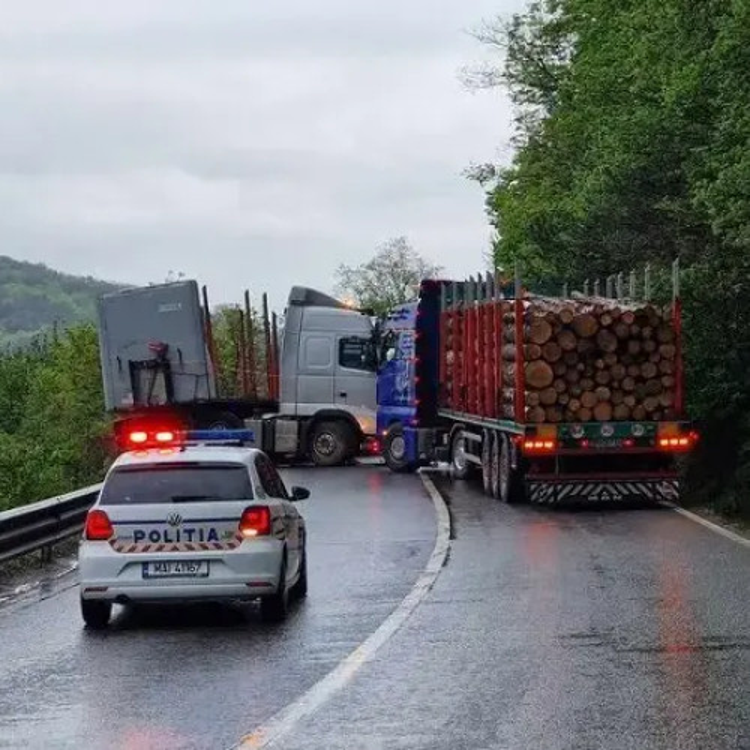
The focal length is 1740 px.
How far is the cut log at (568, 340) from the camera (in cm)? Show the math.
Edges: (566, 329), (566, 351)
Physical size ≈ 32.5 cm
Apparent size = 351 - 329 = 22 px
Distance = focal length × physical size / apparent size = 1740 × 32.5 / 22 = 2570.5 cm
